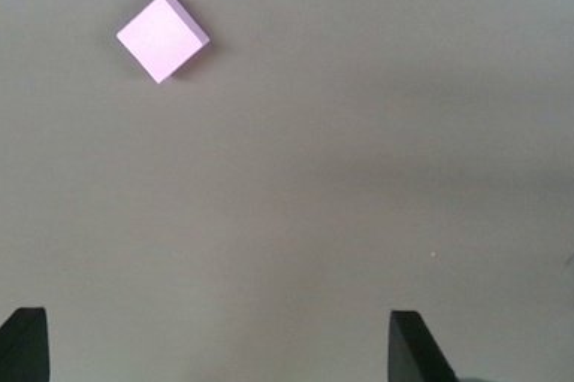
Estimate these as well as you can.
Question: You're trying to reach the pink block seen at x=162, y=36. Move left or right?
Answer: left

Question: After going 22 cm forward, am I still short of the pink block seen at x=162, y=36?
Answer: Yes

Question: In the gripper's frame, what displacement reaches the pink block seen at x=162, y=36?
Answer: Left 7.9 cm, up 11.3 cm, forward 40.5 cm

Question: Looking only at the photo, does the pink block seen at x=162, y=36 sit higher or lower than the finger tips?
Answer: Higher

